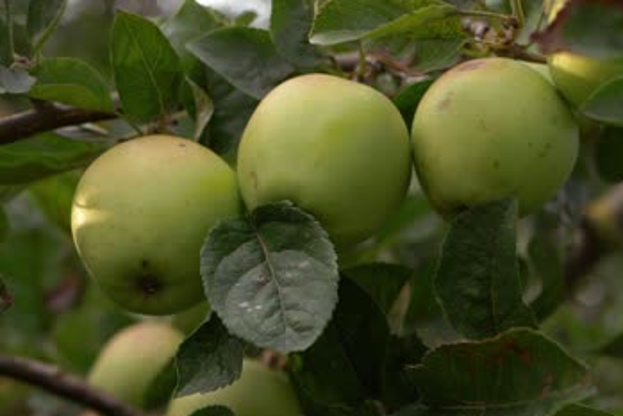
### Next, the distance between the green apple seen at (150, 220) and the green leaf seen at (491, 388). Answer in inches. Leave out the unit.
5.9

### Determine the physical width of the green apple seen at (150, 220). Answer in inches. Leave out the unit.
2.8

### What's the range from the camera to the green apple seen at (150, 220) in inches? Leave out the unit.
29.0

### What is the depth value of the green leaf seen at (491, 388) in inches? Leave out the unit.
28.7

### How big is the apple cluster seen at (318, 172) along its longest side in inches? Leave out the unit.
8.0

